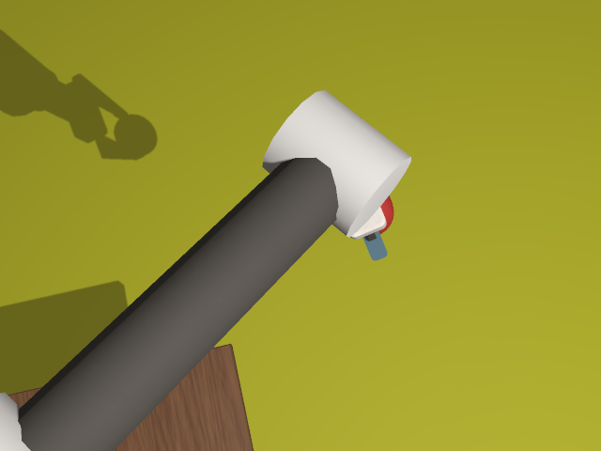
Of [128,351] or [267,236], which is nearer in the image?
[128,351]

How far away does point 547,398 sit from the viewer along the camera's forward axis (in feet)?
6.528

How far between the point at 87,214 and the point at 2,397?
5.679ft

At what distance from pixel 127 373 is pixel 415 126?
1831 millimetres

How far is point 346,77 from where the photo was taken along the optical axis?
224.8 centimetres

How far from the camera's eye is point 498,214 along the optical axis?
212.9 centimetres

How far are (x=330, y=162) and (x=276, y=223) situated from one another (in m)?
0.063

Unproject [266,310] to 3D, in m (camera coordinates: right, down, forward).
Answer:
(-0.091, 0.226, 2.057)

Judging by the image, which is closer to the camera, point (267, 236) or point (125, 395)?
point (125, 395)

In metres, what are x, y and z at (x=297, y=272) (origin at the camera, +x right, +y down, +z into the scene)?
(-0.009, 0.126, 2.086)

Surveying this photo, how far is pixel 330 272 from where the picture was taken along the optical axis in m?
2.085

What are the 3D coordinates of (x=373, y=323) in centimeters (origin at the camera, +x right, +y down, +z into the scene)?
(19.3, 26.0, 204.6)

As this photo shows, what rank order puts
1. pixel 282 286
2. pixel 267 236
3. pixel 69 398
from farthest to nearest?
pixel 282 286 → pixel 267 236 → pixel 69 398

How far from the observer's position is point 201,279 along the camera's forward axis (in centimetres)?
49.7

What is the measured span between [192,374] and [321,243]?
3.181 feet

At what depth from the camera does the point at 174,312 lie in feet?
1.588

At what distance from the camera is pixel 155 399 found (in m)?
0.478

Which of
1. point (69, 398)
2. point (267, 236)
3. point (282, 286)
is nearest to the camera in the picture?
point (69, 398)

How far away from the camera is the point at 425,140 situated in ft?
7.190

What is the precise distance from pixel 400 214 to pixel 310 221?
161.5cm

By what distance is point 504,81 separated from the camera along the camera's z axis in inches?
88.28

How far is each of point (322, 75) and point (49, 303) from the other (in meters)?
0.997

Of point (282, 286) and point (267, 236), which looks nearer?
point (267, 236)
